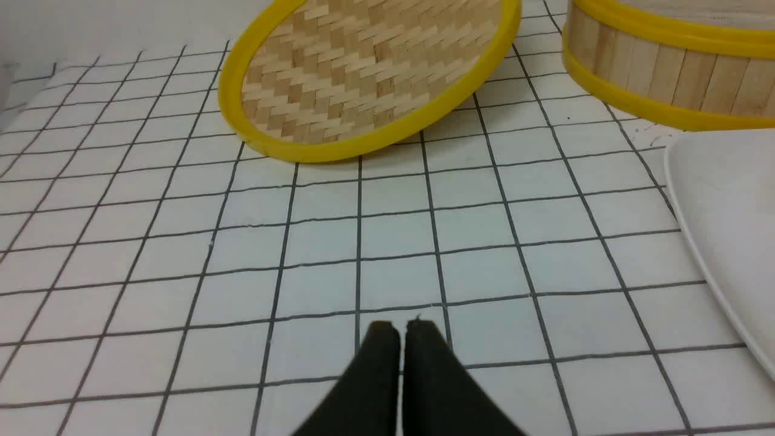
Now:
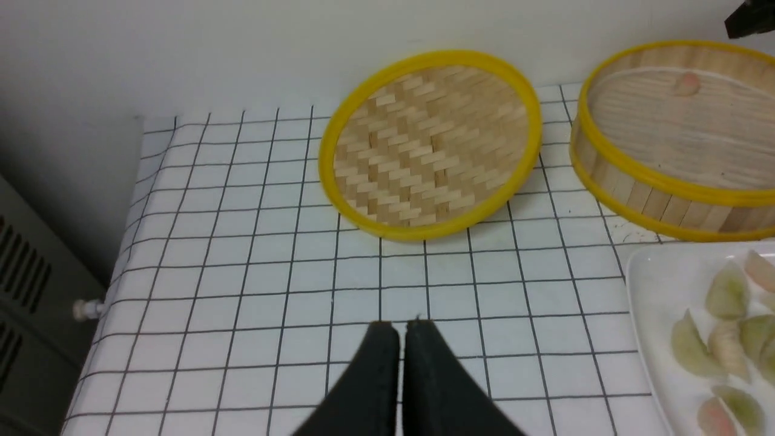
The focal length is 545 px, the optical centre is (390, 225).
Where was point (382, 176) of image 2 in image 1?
[307, 96]
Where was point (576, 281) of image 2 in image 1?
[586, 196]
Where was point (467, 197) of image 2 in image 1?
[419, 97]
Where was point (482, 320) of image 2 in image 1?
[442, 254]
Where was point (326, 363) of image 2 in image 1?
[182, 329]
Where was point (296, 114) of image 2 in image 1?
[207, 49]
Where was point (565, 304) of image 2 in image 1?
[572, 227]
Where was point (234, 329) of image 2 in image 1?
[50, 290]
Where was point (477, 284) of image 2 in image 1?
[435, 210]
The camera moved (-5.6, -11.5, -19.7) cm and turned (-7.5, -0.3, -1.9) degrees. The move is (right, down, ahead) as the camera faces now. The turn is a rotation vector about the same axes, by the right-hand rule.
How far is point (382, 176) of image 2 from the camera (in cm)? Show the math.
Match in image 1: (307, 96)
Lens distortion: small
Corrected for the turn = (307, 96) rotated by (7.5, 0.3, 1.9) degrees = (312, 15)
Shift in y = 15 - 176 = -161 px
Pixels from centre = 15 - 225 = -210 px
Depth = (focal length * move down - pixels from centre * move ahead) / shift = (545 * (-11.5) - (-210) * (-19.7)) / (-161) = (-6267.5 - 4137) / (-161) = -10404.5 / (-161) = 64.6 cm
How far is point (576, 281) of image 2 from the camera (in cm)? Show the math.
Match in image 1: (586, 196)
Lens distortion: small
Corrected for the turn = (586, 196) rotated by (7.5, 0.3, 1.9) degrees = (594, 130)
Shift in y = 130 - 281 = -151 px
Pixels from centre = 130 - 225 = -95 px
Depth = (focal length * move down - pixels from centre * move ahead) / shift = (545 * (-11.5) - (-95) * (-19.7)) / (-151) = (-6267.5 - 1871.5) / (-151) = -8139 / (-151) = 53.9 cm
